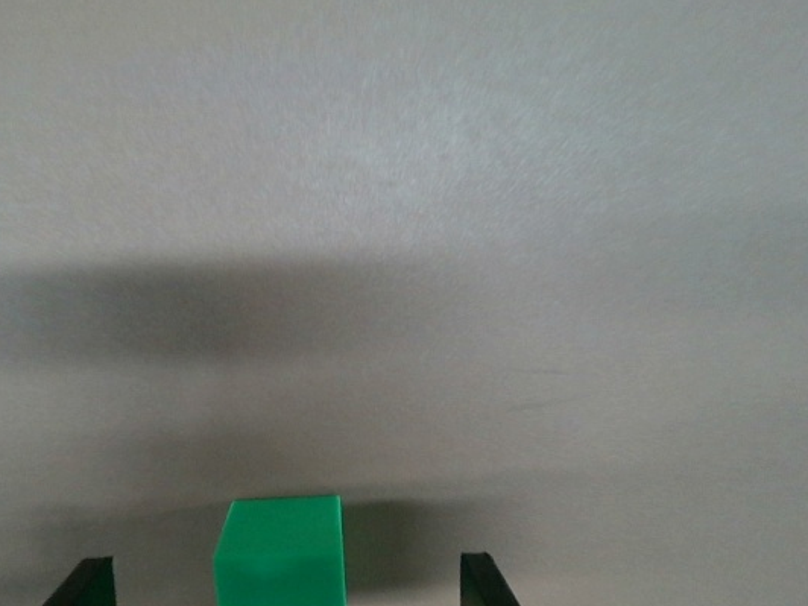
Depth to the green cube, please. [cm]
15 cm
